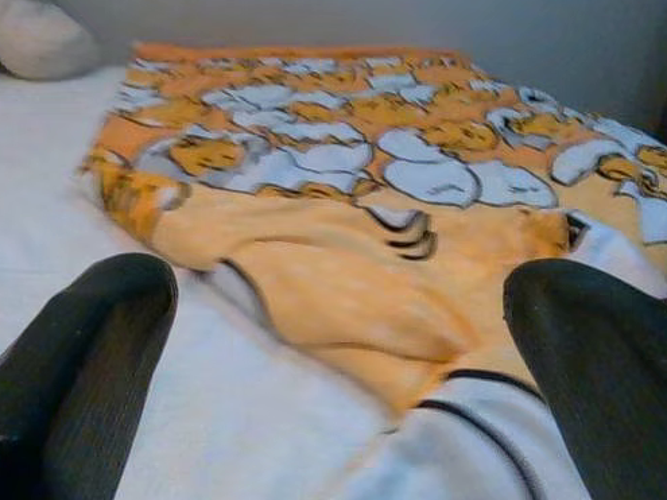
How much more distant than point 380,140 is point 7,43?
23.6cm
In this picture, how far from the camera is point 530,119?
86.5cm
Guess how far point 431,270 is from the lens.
44.0cm
